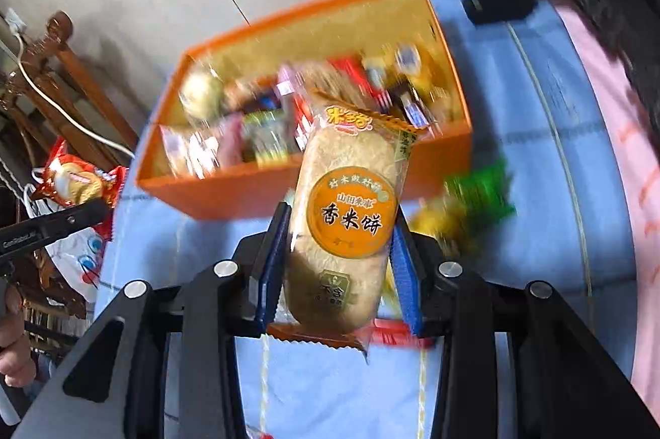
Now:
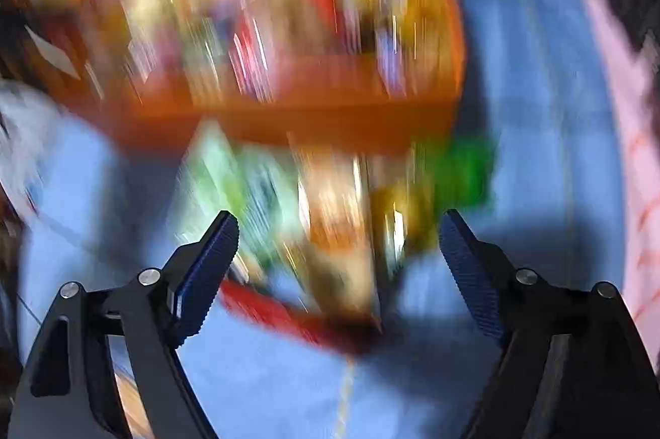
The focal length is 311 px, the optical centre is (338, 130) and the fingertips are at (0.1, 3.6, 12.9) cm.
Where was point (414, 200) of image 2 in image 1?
[450, 219]
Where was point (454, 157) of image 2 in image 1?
[475, 177]
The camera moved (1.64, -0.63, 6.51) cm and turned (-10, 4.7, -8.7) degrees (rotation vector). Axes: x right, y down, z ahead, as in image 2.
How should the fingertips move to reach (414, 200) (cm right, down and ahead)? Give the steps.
Same point in image 1: (450, 219)
Lens distortion: too large to triangulate
Estimated depth ~ 18.4 cm
Right of the camera ~ 4.7 cm
Down from the camera ~ 4.3 cm
From the fingertips = (right, down, depth) - fingertips = (4.7, 4.3, 18.4) - (0.1, 3.6, 12.9) = (4.6, 0.7, 5.5) cm
Would closing now pinch that exact spot? no
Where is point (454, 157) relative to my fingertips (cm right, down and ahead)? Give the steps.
Same point in image 1: (475, 177)
Lens distortion: too large to triangulate
Estimated depth ~ 18.1 cm
Right of the camera ~ 7.2 cm
Down from the camera ~ 1.7 cm
From the fingertips = (right, down, depth) - fingertips = (7.2, 1.7, 18.1) - (0.1, 3.6, 12.9) = (7.1, -1.9, 5.2) cm
Would closing now pinch that exact spot? no
